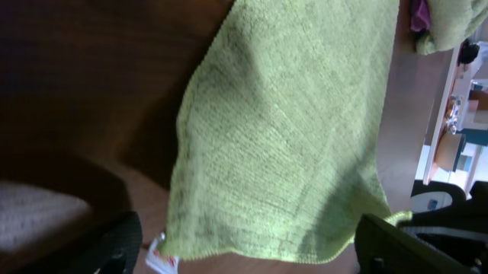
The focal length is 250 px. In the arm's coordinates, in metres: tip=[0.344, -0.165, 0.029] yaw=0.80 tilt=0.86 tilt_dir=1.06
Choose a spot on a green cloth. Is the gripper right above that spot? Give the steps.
Green cloth: pixel (277, 186)
Where the gripper would land: (195, 198)
Offset right in the image ~ 0.080 m
Offset up in the image ~ -0.024 m, ignoring height (the point only appears above the landing spot because of the viewpoint)
Image right, in the arm's axes = (cos(yaw), sin(yaw)) = (cos(0.80), sin(0.80)) = (0.697, 0.717)
Image up, in the arm's axes = (-sin(yaw), cos(yaw)) = (-0.717, 0.697)
Move = offset right * image right + offset up * image up = 0.080 * (0.697, 0.717) + (-0.024) * (-0.717, 0.697) = (0.073, 0.041) m
New position = tip + move = (0.344, -0.165) + (0.073, 0.041) = (0.417, -0.124) m
Distance to move = sqrt(0.073**2 + 0.041**2) = 0.084 m
Lined up (within 0.02 m)? 0.084 >= 0.02, so no
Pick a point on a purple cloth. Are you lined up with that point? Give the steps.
Purple cloth: pixel (417, 23)
Where the gripper would land: (195, 198)
Offset right in the image ~ 0.400 m
Offset up in the image ~ 0.128 m
Image right, in the arm's axes = (cos(yaw), sin(yaw)) = (cos(0.80), sin(0.80)) = (0.697, 0.717)
Image up, in the arm's axes = (-sin(yaw), cos(yaw)) = (-0.717, 0.697)
Move = offset right * image right + offset up * image up = 0.400 * (0.697, 0.717) + 0.128 * (-0.717, 0.697) = (0.187, 0.376) m
New position = tip + move = (0.344, -0.165) + (0.187, 0.376) = (0.531, 0.211) m
Distance to move = sqrt(0.187**2 + 0.376**2) = 0.420 m
Lined up (within 0.02 m)? 0.420 >= 0.02, so no
